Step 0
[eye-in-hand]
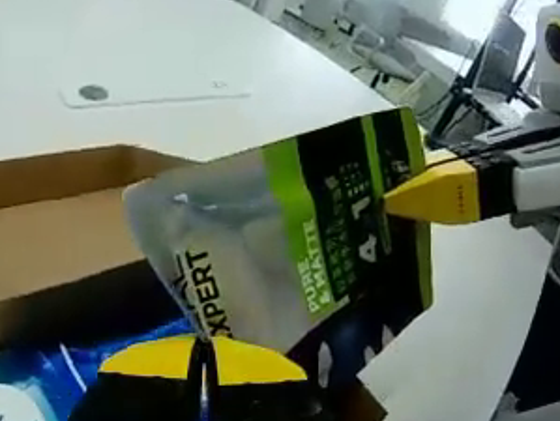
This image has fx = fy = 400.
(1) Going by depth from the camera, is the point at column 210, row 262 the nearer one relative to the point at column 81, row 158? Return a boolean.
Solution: True
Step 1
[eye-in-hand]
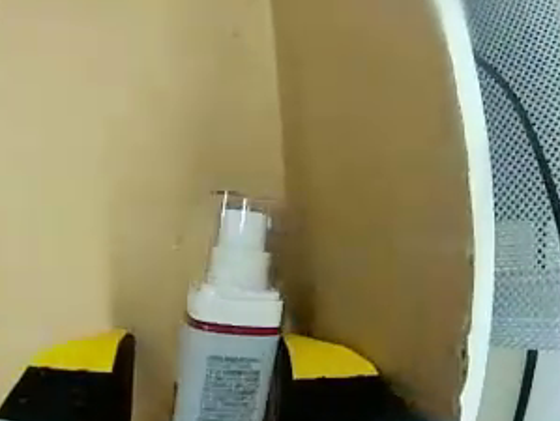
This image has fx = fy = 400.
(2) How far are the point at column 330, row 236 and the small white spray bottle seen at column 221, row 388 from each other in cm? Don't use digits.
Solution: Five centimetres.
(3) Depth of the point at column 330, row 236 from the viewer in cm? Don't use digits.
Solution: Twelve centimetres.
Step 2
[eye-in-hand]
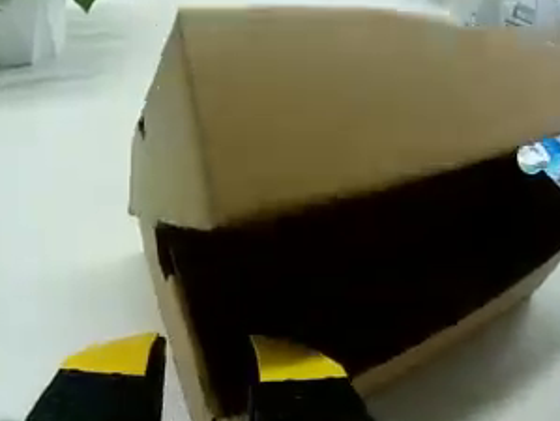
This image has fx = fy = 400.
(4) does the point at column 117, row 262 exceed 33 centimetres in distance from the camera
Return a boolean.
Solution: False
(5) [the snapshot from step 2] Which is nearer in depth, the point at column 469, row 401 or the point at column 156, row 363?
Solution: The point at column 156, row 363.
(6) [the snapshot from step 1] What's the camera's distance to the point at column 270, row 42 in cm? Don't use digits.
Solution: Fifteen centimetres.
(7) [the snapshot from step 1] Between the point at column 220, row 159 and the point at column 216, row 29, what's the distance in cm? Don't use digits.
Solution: Five centimetres.
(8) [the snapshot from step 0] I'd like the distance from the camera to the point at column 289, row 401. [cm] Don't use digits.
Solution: Eight centimetres.
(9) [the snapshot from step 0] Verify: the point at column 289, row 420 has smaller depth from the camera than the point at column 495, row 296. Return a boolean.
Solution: True
